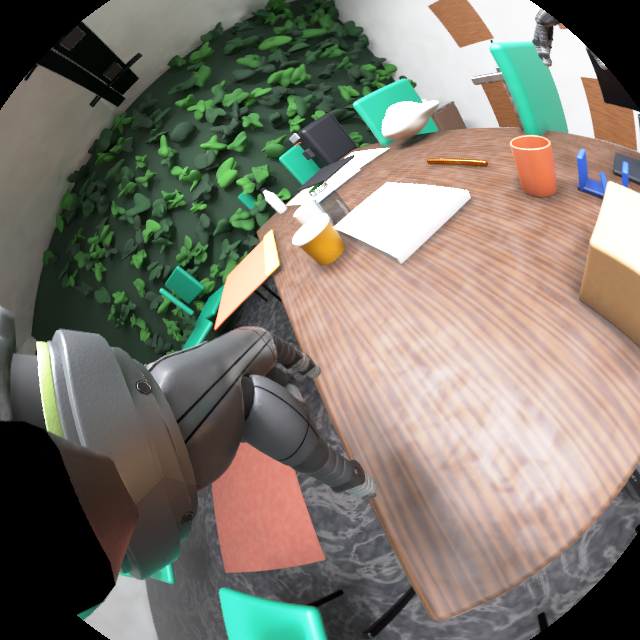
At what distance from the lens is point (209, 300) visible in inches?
94.83

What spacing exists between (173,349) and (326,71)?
4.169 metres

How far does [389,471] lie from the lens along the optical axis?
7.99 inches

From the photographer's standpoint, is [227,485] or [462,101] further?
[462,101]

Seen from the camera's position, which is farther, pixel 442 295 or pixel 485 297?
pixel 442 295

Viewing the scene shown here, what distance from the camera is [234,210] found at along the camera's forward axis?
2.302 metres

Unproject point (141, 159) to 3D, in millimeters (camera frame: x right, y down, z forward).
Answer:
(-1870, -1681, 1473)

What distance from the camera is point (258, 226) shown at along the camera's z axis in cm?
249.3

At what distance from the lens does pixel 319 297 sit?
0.481m

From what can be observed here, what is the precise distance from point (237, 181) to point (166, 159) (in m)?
0.836

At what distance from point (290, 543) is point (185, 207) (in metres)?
3.061

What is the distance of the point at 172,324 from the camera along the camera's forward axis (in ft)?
8.327

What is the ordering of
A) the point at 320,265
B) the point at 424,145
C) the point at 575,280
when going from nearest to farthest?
the point at 575,280 < the point at 320,265 < the point at 424,145

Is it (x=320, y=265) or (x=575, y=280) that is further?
(x=320, y=265)

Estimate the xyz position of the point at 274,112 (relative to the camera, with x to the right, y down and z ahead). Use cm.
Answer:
(-50.9, -232.2, 180.6)

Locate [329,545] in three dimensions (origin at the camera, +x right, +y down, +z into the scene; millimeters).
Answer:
(43, 1024, 690)

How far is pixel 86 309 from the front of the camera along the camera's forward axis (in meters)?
2.084

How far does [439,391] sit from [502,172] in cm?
49.2

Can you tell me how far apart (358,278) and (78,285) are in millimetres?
3712

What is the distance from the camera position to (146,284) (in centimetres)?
233.1

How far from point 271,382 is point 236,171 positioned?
255.0 cm

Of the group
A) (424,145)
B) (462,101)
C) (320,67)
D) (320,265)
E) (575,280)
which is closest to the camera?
(575,280)

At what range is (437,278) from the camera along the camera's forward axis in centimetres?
30.9
